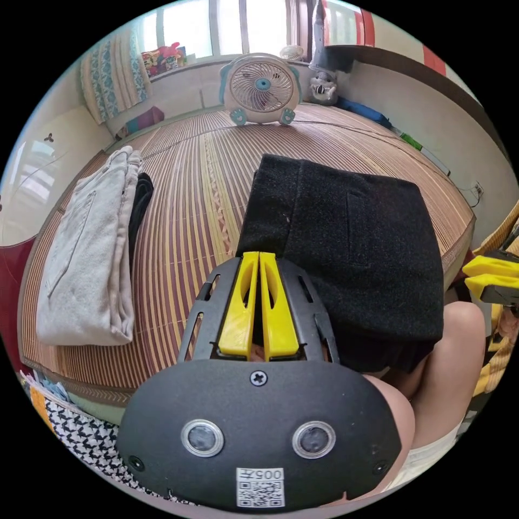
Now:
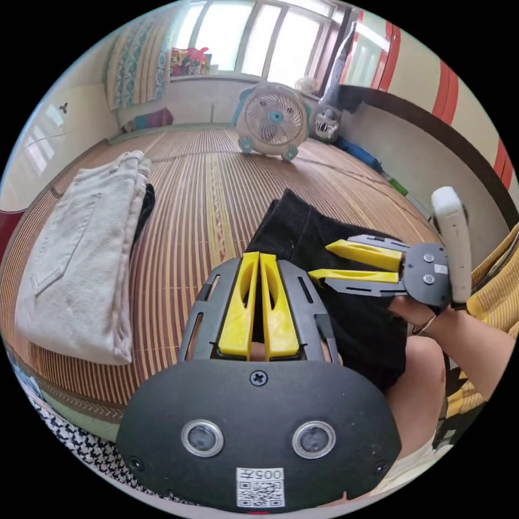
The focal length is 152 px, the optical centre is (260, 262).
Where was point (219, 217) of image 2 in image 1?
[215, 187]
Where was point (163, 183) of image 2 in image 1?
[160, 171]
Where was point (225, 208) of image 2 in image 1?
[222, 178]
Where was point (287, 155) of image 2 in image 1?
[284, 119]
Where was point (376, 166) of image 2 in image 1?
[384, 122]
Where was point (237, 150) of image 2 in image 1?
[231, 125]
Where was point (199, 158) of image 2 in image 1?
[193, 140]
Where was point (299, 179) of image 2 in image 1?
[301, 139]
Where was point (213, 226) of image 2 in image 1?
[210, 197]
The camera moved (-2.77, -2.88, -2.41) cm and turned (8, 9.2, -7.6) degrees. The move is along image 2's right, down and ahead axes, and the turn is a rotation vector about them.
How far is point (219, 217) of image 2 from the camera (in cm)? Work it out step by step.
Match in image 1: (215, 187)
Lens distortion: too large to triangulate
Depth by eye ≈ 29.4 cm
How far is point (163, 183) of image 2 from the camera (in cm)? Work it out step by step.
Match in image 1: (160, 171)
Lens distortion: too large to triangulate
Depth by eye ≈ 33.7 cm
